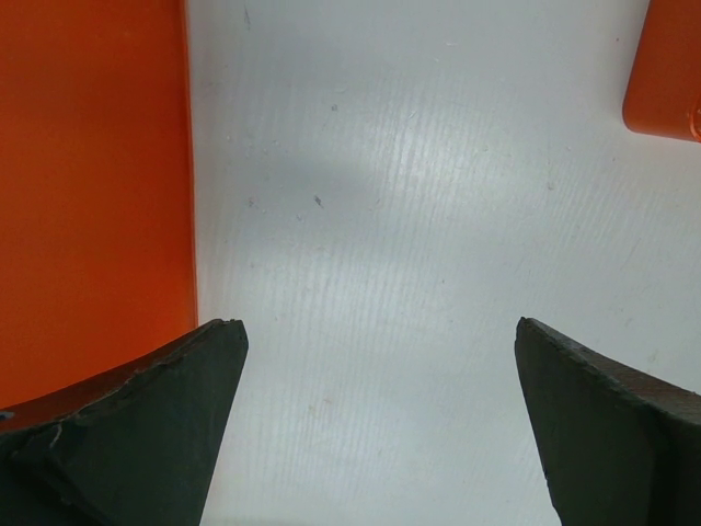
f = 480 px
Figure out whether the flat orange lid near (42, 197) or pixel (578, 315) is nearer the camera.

the flat orange lid near (42, 197)

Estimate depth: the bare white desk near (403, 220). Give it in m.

0.260 meters

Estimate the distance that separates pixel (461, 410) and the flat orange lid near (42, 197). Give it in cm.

26.7 centimeters

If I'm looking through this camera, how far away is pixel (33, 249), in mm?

241 millimeters

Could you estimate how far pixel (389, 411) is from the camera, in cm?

30.5 centimeters

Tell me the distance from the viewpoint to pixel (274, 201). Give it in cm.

24.7 centimeters

